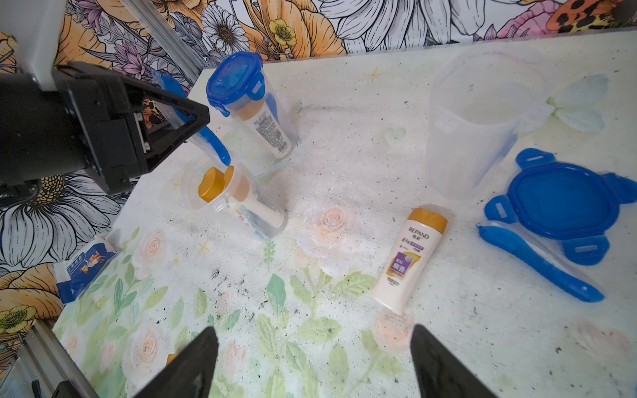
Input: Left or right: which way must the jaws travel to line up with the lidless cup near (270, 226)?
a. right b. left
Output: b
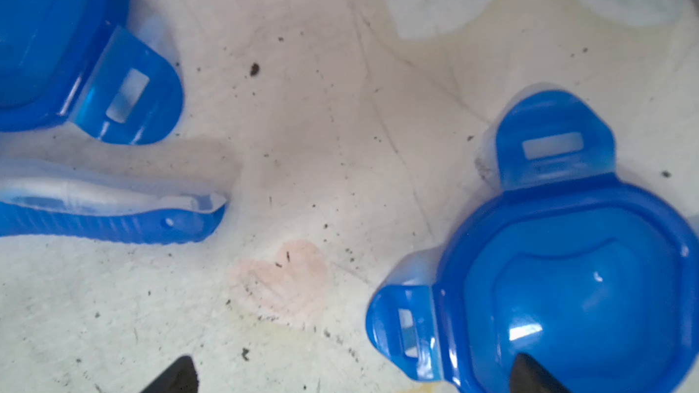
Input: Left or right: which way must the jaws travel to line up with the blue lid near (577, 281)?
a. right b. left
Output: a
